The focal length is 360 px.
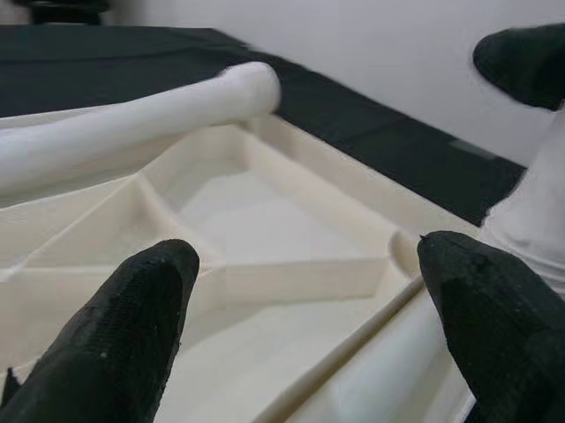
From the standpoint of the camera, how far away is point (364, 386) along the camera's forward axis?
0.150 meters

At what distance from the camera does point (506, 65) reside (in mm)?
126

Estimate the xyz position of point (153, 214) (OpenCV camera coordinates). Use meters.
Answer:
(-0.091, 0.002, 0.247)

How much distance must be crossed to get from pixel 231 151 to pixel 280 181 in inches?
2.23

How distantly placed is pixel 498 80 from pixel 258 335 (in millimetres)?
151

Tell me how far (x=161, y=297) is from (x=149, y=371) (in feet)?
0.048

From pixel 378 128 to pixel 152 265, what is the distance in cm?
43.4

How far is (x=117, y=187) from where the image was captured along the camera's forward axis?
248 mm

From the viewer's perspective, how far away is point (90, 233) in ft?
0.698

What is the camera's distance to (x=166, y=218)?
0.800ft

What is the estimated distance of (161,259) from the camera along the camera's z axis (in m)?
0.082

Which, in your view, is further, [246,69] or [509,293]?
[246,69]

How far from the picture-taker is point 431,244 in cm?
9.4

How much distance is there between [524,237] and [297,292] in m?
0.116

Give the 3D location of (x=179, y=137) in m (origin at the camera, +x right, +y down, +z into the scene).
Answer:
(-0.084, -0.059, 0.286)

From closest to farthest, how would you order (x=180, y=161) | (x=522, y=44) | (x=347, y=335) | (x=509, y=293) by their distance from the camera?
(x=509, y=293), (x=522, y=44), (x=347, y=335), (x=180, y=161)

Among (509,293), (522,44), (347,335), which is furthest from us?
(347,335)

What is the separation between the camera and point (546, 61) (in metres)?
0.124

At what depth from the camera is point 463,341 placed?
77 millimetres

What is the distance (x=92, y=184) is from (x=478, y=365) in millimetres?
256

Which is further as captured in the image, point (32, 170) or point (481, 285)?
point (32, 170)

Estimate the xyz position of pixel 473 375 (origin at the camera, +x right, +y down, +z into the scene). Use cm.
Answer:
(3.9, 3.4, 7.4)

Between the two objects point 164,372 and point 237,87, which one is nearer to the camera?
point 164,372
